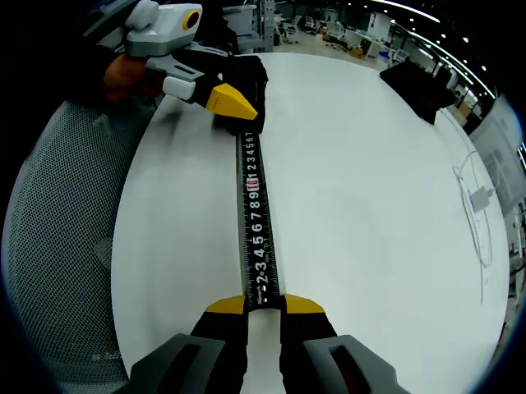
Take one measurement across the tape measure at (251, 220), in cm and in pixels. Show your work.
Physical size ≈ 2.3 cm
Edges: (239, 222), (269, 218)
Size in pixels = √((269 − 239)² + (222 − 218)²) = 30 px
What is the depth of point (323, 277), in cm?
13.2
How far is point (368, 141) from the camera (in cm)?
19.4
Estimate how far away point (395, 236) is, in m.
0.143
